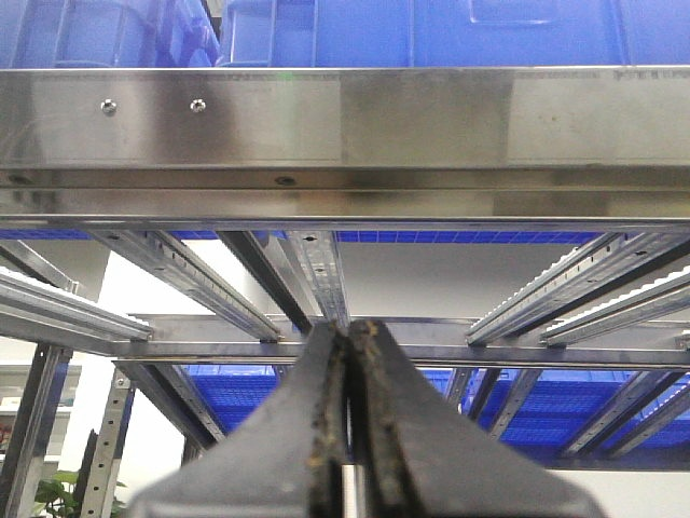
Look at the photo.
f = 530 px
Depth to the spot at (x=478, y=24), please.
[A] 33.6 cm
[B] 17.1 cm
[A] 33.6 cm
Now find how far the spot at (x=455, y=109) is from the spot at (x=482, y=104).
1.6 cm
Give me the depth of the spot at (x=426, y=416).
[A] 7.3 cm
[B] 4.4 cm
[A] 7.3 cm
